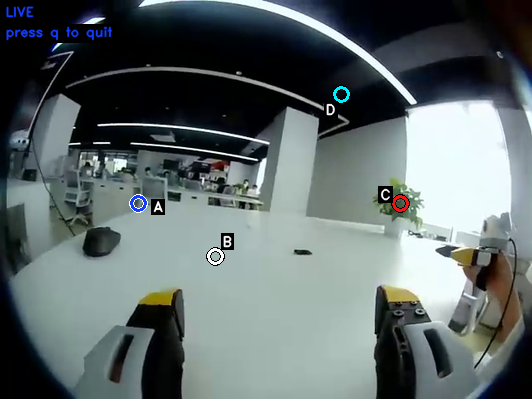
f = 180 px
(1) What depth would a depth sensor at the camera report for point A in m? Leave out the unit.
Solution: 1.92
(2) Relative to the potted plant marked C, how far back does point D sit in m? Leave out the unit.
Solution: 1.42
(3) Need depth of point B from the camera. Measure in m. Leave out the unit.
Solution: 0.29
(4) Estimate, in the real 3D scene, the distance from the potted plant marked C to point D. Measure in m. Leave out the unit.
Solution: 2.34
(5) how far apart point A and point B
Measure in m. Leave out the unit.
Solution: 2.42
